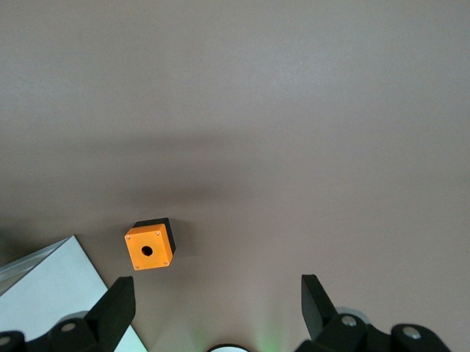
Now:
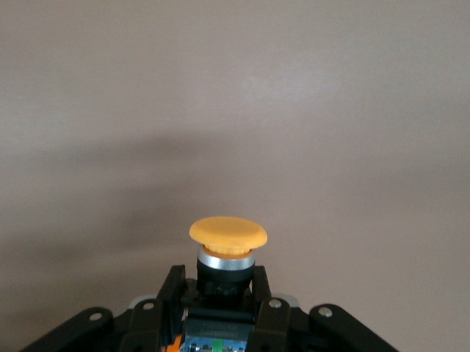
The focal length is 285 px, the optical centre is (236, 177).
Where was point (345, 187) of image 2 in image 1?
[281, 122]
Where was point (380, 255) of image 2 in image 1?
[307, 177]
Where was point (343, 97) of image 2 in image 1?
[281, 54]
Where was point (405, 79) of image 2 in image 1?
[327, 43]
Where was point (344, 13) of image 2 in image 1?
out of view
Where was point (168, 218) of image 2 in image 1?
[154, 136]
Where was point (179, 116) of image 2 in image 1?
[164, 62]
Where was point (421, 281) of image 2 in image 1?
[338, 200]
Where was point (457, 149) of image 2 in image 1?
[366, 99]
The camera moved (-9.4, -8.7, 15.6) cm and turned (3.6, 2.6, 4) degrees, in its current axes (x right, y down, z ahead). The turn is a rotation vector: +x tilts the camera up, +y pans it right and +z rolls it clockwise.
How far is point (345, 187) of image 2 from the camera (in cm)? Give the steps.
Same point in image 1: (281, 122)
Lens distortion: small
Without the rotation = (281, 122) rotated by (-3.6, -2.6, -4) degrees = (264, 138)
Parallax in x = 264 - 345 = -81 px
Pixels from centre = 264 - 236 = 28 px
Depth = (focal length * move right - pixels from centre * move ahead) / parallax = (285 * (-9.4) - 28 * 15.6) / (-81) = (-2679 - 436.8) / (-81) = -3115.8 / (-81) = 38.5 cm
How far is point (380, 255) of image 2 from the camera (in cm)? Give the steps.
Same point in image 1: (307, 177)
Lens distortion: small
Without the rotation = (307, 177) rotated by (-3.6, -2.6, -4) degrees = (294, 190)
Parallax in x = 294 - 380 = -86 px
Pixels from centre = 294 - 236 = 58 px
Depth = (focal length * move right - pixels from centre * move ahead) / parallax = (285 * (-9.4) - 58 * 15.6) / (-86) = (-2679 - 904.8) / (-86) = -3583.8 / (-86) = 41.7 cm
